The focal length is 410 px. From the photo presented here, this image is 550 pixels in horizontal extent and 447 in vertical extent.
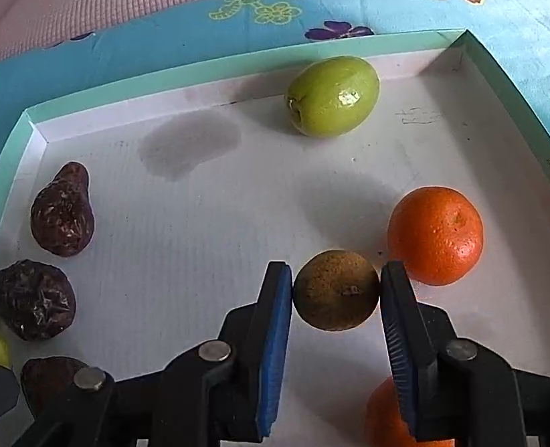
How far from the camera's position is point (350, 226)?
0.602 feet

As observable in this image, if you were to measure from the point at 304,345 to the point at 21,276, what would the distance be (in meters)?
0.126

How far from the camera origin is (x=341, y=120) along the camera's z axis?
193 millimetres

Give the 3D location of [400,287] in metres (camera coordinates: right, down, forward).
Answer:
(0.033, 0.018, 0.105)

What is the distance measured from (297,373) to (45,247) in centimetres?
13.3

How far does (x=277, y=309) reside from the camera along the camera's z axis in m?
0.101

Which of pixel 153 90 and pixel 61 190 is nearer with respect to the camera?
pixel 61 190

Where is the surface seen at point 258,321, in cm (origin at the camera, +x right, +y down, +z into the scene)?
(-0.4, 2.3, 9.6)

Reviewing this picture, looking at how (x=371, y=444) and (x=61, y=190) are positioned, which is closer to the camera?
(x=371, y=444)

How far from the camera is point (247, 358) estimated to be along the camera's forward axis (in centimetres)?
8.4

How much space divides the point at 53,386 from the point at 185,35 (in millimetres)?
262

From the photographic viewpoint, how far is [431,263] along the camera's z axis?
0.143 m

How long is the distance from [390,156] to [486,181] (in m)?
0.051

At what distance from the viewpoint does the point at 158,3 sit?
0.362 metres

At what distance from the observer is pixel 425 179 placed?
0.190 m

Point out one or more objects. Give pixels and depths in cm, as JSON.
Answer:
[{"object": "smaller green fruit", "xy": [332, 95], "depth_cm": 18.7}, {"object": "round brown fruit", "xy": [337, 289], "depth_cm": 11.8}]

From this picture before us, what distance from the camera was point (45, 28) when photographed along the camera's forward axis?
1.242 ft

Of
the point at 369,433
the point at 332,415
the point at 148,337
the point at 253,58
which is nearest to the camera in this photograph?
the point at 369,433
